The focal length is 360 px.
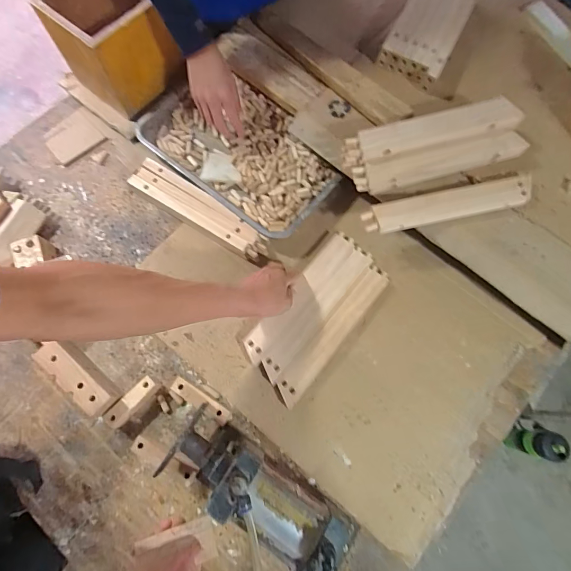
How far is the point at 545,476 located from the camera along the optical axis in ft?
4.02

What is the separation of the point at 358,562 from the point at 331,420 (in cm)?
20.7

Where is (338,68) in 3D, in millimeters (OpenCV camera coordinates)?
(101, -415, 693)

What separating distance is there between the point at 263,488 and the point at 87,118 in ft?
2.61

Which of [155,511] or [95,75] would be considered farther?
[95,75]

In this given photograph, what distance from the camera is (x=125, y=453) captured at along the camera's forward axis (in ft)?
1.96

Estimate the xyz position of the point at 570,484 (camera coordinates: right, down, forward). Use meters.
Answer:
(0.933, 0.652, 1.186)

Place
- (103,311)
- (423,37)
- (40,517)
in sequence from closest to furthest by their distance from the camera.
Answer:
(103,311), (40,517), (423,37)

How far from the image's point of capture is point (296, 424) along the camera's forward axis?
0.61m

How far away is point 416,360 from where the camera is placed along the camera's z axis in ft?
2.13

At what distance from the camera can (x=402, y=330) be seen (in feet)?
2.17

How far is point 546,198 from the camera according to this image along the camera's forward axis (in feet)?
2.11

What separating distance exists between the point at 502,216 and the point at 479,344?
0.751ft

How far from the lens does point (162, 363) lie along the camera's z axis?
0.64 meters

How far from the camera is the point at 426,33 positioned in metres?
0.68

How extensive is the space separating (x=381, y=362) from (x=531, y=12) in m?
0.79

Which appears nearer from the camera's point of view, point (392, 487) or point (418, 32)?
point (392, 487)

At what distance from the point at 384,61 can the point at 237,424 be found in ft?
2.38

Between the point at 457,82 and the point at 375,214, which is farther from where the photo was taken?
the point at 457,82

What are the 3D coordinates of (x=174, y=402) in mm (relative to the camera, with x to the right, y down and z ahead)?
(-189, 199, 616)

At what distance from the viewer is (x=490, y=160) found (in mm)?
630

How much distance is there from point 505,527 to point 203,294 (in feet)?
4.57

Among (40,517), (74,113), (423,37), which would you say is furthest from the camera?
(74,113)
